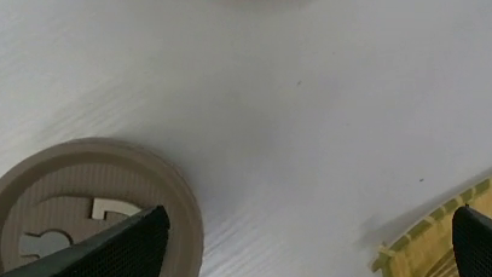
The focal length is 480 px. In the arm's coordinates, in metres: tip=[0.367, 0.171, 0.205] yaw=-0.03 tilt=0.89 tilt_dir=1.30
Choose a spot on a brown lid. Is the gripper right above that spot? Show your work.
Brown lid: at (71, 190)
Going straight down, the gripper lands at: (231, 175)
Error right in the picture ≈ -0.091 m
Error up in the picture ≈ -0.004 m
Picture right, in the arm's axes = (cos(yaw), sin(yaw)) = (cos(-0.03), sin(-0.03)) = (1.000, -0.030)
Picture up, in the arm's axes = (-sin(yaw), cos(yaw)) = (0.030, 1.000)
Move = error right × picture right + error up × picture up = -0.091 × (1.000, -0.030) + (-0.004) × (0.030, 1.000) = (-0.091, -0.001) m
Goal = tip + move = (0.367, 0.171) + (-0.091, -0.001) = (0.276, 0.170) m
Length of the move = √((-0.091)² + (-0.001)²) = 0.091 m
Lined up (within 0.02 m)? 0.091 ≥ 0.02, so no
